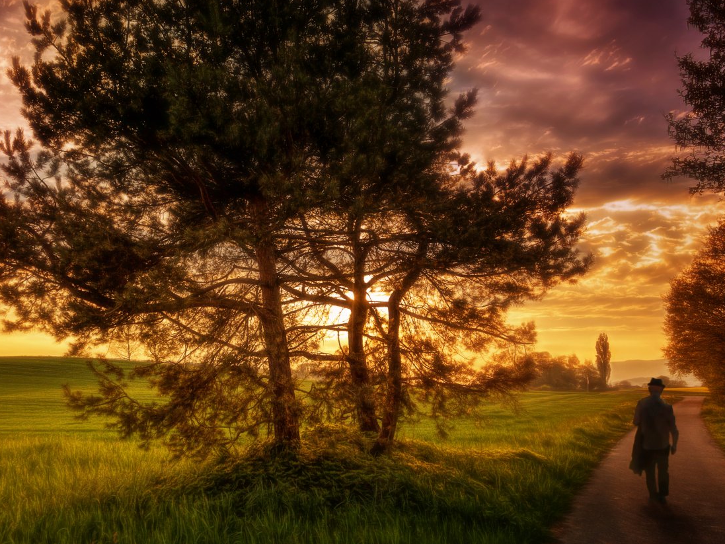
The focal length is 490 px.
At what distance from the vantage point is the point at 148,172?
7.45 meters

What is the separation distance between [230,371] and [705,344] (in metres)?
31.4

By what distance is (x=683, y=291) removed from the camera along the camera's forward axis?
29721mm

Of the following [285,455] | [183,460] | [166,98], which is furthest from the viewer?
[183,460]

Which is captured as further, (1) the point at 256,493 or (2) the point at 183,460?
(2) the point at 183,460

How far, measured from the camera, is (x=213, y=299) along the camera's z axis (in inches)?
314

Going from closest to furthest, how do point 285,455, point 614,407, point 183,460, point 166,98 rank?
point 166,98, point 285,455, point 183,460, point 614,407

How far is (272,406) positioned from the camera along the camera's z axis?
8068mm

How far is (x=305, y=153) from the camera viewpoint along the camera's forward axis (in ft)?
25.7

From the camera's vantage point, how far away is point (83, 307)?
6.70 m

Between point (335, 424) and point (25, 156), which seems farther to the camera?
point (335, 424)

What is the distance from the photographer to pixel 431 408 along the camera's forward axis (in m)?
10.3

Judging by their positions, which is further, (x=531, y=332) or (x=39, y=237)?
(x=531, y=332)

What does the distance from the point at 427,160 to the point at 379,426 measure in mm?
6507

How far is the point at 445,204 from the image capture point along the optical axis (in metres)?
8.89

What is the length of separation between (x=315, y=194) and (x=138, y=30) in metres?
3.92

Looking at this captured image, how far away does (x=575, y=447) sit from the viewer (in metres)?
15.6

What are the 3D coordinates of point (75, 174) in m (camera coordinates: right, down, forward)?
(-4.77, -1.62, 7.39)

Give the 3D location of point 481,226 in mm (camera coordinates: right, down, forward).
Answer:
(1926, -766, 8970)

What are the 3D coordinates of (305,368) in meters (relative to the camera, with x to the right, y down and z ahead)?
(-1.22, 1.91, 9.42)

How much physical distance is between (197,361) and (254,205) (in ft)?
9.50

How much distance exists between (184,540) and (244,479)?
1.94 m

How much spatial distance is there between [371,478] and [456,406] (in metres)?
3.18
